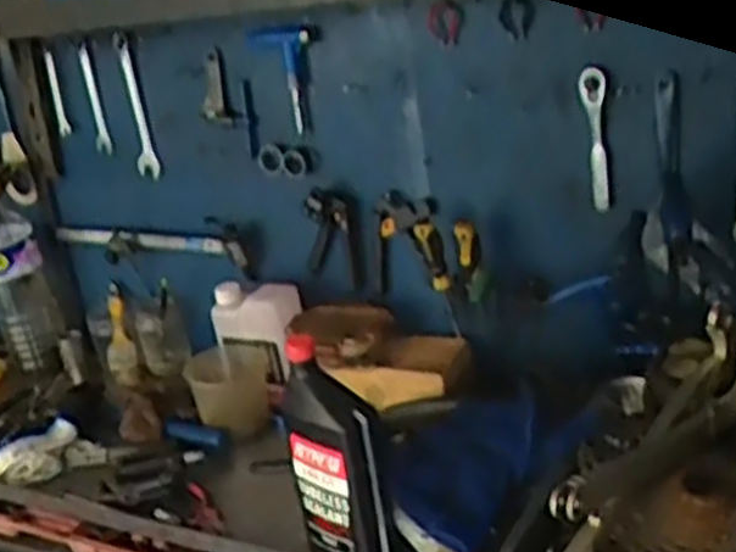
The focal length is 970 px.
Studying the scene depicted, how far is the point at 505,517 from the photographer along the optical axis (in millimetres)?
1039

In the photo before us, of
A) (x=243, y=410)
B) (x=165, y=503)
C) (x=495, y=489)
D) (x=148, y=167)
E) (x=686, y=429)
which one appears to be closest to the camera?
(x=686, y=429)

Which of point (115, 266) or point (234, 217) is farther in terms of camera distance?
point (115, 266)

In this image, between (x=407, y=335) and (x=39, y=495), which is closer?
(x=39, y=495)

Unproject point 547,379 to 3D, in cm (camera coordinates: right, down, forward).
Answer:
(23.3, 13.4, 125.0)

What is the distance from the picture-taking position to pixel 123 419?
137.3cm

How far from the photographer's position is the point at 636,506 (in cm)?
85.6

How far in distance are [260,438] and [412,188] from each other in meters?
0.406

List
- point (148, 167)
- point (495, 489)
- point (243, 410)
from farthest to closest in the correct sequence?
point (148, 167) → point (243, 410) → point (495, 489)

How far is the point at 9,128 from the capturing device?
1601mm

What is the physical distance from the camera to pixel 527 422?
104.2cm

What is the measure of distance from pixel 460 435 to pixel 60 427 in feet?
2.090

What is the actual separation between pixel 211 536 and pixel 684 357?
1.917 ft

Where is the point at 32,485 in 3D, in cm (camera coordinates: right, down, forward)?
(-44.5, 27.8, 127.9)

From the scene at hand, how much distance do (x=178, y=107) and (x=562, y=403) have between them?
2.247 ft

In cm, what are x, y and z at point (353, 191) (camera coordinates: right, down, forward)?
(-2.0, -11.7, 134.4)

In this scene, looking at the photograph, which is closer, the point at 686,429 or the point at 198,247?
the point at 686,429

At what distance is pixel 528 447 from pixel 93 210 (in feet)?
2.842

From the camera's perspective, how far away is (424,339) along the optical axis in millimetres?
1329

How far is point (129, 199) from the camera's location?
1524mm

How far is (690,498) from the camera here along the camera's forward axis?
86.3 cm

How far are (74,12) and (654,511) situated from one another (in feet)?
3.144

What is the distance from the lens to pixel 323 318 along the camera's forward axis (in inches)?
54.25
